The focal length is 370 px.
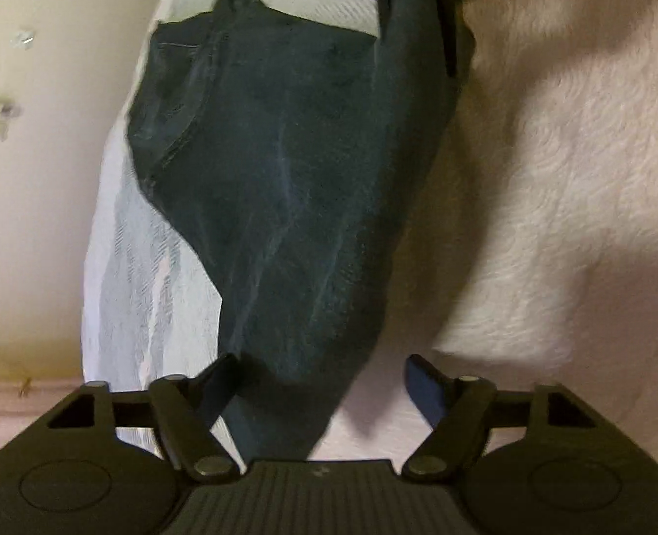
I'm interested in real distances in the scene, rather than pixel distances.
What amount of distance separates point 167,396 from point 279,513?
0.171 feet

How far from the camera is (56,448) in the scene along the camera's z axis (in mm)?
55

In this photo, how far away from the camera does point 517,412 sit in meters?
0.08

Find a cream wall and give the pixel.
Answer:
(12, 157)

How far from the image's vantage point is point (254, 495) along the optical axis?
0.178 ft

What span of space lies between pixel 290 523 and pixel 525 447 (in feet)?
0.16

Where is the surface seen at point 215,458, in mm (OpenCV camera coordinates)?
(-23, 38, 64)

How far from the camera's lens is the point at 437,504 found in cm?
5.1

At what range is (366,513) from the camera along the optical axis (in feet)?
0.16

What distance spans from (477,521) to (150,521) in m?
0.05

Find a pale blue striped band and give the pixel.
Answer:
[134,280]

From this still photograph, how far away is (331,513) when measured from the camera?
50 mm

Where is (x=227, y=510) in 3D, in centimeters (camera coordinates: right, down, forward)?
(-1.7, 4.1, 5.0)

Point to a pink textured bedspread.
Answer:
(575, 206)

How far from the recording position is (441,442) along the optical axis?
6.9 centimetres

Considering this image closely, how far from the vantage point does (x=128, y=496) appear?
0.156 feet

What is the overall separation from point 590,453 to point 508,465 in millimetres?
20
